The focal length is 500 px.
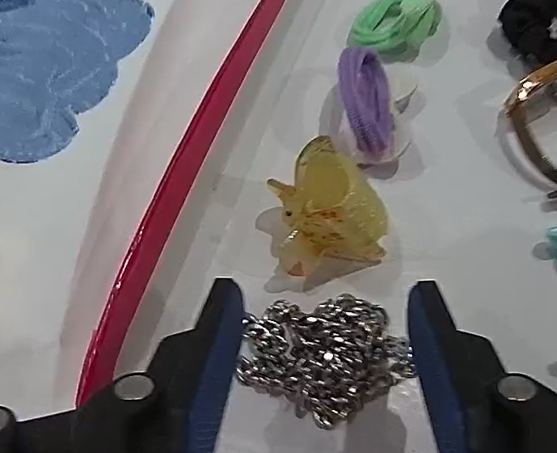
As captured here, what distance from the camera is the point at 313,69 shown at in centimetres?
20.1

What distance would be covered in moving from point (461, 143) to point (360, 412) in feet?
0.36

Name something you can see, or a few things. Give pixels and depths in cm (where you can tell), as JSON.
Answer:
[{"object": "green hair tie", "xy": [395, 19]}, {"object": "red-rimmed white tray", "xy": [203, 129], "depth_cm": 16.5}, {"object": "silver chain", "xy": [323, 350]}, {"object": "purple hair tie", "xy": [365, 100]}]

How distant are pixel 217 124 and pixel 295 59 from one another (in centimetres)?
5.5

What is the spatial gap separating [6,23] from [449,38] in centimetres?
21.5

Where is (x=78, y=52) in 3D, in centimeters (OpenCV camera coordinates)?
(-8.9, -7.3, 19.7)

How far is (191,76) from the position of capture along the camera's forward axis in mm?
199

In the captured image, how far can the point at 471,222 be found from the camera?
0.17m

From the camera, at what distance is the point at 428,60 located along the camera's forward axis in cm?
20.7

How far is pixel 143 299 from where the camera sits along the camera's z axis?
152 millimetres

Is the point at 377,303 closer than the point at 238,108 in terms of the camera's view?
Yes

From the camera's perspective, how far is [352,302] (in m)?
0.15

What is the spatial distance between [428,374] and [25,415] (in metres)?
0.12

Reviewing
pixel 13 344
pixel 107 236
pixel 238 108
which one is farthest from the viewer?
pixel 238 108

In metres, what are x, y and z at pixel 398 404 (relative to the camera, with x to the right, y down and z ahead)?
(0.035, 0.054, 0.141)

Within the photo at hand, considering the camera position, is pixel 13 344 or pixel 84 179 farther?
pixel 84 179

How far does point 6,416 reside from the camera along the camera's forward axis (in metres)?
0.07

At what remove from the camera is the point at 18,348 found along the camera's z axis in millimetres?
144
